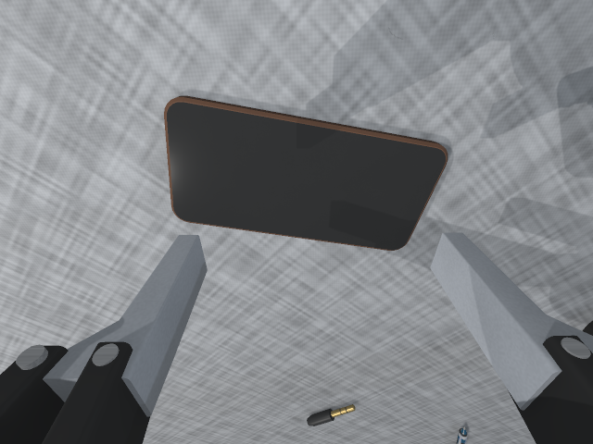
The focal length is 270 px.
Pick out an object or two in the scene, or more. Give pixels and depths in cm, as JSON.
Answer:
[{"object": "phone", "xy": [296, 175], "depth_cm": 15.5}, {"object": "plug", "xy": [328, 415], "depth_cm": 31.3}]

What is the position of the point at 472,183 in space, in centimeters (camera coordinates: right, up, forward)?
(10.8, 2.4, 16.7)

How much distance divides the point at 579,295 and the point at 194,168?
0.307 m

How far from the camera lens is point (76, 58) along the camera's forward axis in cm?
13.1

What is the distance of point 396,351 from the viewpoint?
260mm

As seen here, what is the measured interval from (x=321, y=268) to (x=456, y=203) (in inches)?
3.95

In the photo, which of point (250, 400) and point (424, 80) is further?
point (250, 400)

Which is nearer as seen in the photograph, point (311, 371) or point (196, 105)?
point (196, 105)

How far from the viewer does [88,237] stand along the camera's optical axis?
18.7 centimetres

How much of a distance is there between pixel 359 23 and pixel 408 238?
4.85 inches

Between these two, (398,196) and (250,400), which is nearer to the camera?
(398,196)

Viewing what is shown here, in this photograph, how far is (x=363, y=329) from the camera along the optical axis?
24.3 centimetres

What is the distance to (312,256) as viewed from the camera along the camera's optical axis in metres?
0.197

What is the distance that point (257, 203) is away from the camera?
165 millimetres

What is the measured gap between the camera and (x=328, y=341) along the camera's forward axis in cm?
25.2

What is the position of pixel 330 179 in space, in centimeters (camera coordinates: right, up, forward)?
(1.9, 2.4, 15.6)

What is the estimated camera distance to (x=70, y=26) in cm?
12.4

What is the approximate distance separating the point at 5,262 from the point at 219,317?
0.160 metres
